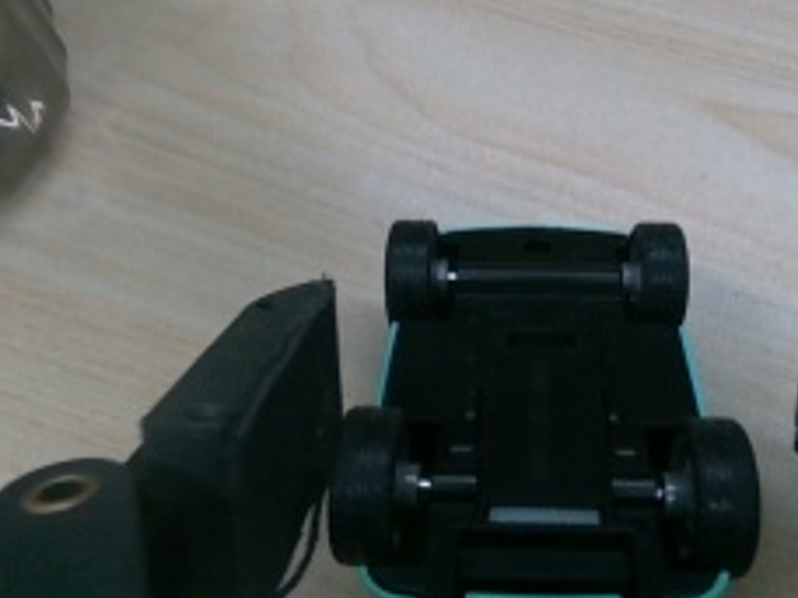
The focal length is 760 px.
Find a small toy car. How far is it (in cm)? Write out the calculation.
Position in the image: (547, 498)
Edges: (338, 452), (754, 458)
Size in pixels = sqrt((754 - 338)^2 + (458 - 452)^2) = 416 px
Physical size ≈ 3.6 cm
Depth = focal length * physical size / size in pixels = 760 * 3.6 / 416 = 6.6 cm
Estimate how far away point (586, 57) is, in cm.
14.5
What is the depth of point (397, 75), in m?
0.143
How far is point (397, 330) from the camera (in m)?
0.088
